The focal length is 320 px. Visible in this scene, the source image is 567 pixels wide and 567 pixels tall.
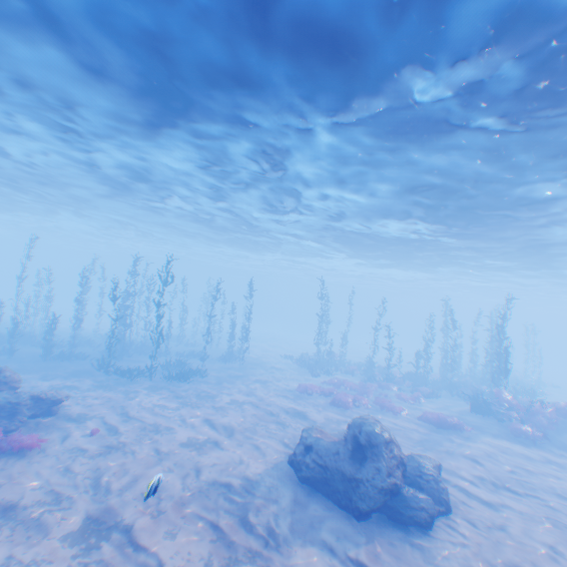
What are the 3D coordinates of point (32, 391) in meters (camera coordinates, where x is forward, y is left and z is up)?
(13.05, 10.19, -4.39)

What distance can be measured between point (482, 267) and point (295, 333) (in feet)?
114

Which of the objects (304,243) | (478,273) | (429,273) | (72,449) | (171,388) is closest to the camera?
(72,449)

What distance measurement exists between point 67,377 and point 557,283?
53.0 meters

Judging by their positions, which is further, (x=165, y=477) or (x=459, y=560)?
(x=165, y=477)

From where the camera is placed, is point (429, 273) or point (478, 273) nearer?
point (478, 273)

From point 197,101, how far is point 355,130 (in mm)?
5871

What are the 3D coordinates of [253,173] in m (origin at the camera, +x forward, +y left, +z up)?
(17.36, 1.65, 6.01)

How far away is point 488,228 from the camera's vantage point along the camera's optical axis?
855 inches

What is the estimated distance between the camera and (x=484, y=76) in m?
8.56

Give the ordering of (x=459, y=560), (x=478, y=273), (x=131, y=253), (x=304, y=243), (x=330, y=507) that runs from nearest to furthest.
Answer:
1. (x=459, y=560)
2. (x=330, y=507)
3. (x=304, y=243)
4. (x=478, y=273)
5. (x=131, y=253)

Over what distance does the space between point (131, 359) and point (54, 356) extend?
16.2 feet

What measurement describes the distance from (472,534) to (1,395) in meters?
16.9

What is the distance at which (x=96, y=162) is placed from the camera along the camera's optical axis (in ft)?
61.5

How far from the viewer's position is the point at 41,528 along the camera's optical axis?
7.60 meters

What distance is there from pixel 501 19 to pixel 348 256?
33.8 m

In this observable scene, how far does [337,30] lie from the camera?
7733 mm

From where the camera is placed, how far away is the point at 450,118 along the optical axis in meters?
10.5

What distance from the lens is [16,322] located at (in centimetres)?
2119

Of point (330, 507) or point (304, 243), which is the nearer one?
point (330, 507)

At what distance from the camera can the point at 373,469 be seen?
9.62m

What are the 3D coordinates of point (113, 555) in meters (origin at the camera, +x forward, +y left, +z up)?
(7.10, 3.76, -6.00)

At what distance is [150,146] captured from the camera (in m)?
15.6
